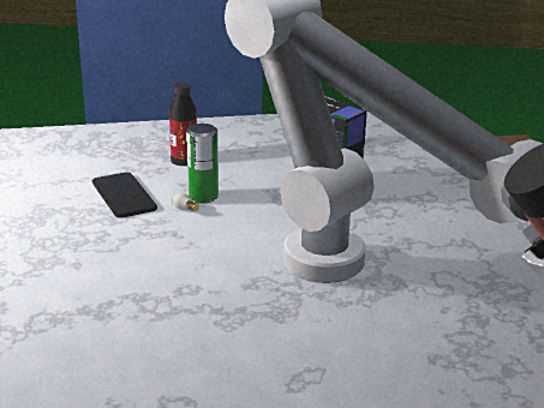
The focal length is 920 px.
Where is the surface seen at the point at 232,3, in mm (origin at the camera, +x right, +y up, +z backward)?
(-57, 289, -1326)

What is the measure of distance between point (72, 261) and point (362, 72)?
1.764ft

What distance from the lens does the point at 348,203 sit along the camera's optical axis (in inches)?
53.77

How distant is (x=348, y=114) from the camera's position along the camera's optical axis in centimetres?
159.0

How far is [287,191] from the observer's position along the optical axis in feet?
4.54

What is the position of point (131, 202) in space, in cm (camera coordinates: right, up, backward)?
(-24.4, 0.3, -161.2)

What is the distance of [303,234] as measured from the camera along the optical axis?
4.665 feet

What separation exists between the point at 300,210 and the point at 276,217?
213 millimetres

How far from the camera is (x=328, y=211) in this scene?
133.8cm

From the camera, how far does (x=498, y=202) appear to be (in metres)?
1.34

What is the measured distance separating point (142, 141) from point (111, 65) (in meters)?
1.01

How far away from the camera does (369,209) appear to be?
161.9 cm

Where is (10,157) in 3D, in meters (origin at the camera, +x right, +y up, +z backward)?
(-0.500, 0.089, -1.782)

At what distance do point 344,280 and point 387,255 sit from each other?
0.11m

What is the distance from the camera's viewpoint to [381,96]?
52.22 inches

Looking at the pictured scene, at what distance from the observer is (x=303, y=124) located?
1345 mm
